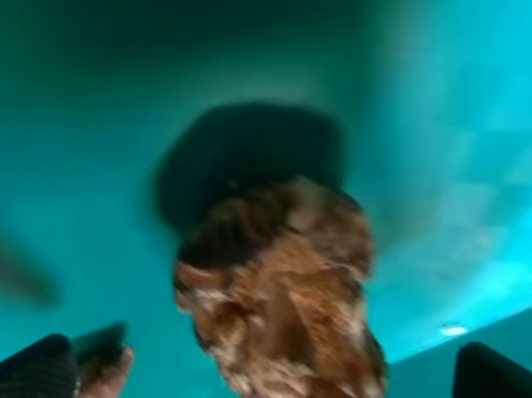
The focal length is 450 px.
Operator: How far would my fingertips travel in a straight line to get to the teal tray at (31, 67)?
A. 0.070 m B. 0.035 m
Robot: A
